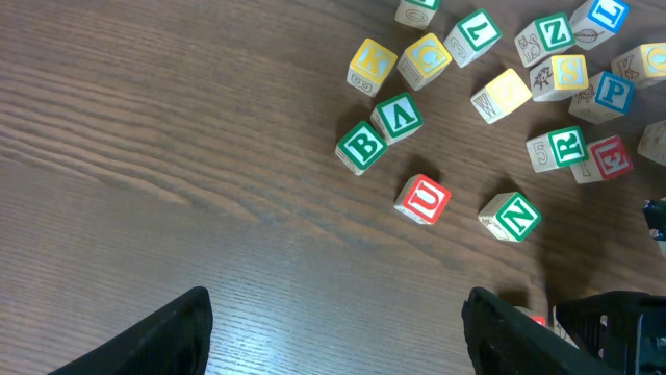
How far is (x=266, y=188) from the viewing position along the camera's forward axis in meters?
0.29

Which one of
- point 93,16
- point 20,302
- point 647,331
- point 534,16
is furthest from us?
point 534,16

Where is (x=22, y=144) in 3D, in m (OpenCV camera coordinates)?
(-0.263, -0.037, 0.281)

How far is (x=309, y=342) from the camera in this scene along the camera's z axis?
0.915 feet

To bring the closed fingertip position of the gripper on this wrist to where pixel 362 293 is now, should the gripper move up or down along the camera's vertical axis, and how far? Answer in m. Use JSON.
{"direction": "down", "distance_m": 0.055}

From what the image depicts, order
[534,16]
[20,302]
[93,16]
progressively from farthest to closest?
[534,16]
[93,16]
[20,302]

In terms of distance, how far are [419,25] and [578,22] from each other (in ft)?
0.46

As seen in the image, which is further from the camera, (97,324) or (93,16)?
(93,16)

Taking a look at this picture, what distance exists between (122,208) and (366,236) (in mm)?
207

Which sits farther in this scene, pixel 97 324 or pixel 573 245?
pixel 573 245

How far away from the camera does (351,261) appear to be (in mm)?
287

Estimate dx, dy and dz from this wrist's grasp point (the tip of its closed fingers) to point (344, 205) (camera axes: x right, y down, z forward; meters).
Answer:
(0.009, -0.018, 0.196)

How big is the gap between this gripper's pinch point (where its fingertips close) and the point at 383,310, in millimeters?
206

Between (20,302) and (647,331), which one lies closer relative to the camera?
(647,331)

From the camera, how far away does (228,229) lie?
11.18 inches

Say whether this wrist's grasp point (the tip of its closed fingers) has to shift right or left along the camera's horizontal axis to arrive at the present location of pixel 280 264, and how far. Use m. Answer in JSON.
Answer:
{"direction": "left", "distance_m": 0.045}

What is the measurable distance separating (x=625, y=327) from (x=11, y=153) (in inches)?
17.77

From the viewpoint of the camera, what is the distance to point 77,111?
286 millimetres

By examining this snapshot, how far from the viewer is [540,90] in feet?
0.98

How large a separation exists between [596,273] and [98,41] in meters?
0.49

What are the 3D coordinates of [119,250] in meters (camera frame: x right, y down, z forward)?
(-0.179, 0.052, 0.277)

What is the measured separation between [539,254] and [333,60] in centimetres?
25.1

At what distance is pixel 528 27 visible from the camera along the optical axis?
0.29 meters

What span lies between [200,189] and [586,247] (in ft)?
1.13

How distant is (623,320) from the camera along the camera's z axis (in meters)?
0.18

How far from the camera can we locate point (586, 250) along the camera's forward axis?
0.983 feet

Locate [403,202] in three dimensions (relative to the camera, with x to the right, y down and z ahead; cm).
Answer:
(5.3, 1.2, 26.6)
